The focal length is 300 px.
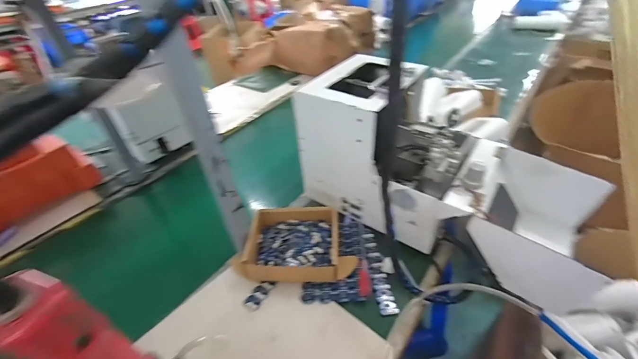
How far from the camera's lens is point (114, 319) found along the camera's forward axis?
95.0 centimetres

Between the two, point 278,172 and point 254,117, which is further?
point 278,172

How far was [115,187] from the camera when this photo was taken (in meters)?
0.827

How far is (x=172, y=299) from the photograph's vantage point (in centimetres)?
115.0

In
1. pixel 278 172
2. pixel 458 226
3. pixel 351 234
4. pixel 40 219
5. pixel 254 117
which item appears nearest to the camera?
pixel 458 226

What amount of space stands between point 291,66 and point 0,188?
1024 mm

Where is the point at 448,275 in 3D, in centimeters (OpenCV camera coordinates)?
(36.0, 26.6, 83.4)

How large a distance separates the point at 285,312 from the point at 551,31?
1.860 meters

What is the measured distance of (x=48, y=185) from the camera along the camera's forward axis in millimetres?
765

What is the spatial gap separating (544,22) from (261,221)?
1795mm

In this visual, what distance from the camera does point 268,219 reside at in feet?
2.067

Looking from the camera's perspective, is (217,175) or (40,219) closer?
(217,175)

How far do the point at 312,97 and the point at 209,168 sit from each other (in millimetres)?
206

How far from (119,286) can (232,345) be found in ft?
2.530

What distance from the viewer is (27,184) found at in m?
0.723

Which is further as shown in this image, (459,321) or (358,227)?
(459,321)

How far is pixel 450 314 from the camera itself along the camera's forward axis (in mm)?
1168

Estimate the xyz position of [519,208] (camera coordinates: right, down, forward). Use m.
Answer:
(0.394, 0.057, 0.589)

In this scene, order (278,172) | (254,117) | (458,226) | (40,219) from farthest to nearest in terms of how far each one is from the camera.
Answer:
(278,172)
(254,117)
(40,219)
(458,226)

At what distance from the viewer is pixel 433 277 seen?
547mm

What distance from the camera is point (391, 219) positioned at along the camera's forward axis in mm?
574

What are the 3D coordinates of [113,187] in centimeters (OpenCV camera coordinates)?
(-56.5, 2.3, 82.6)

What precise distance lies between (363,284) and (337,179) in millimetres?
207
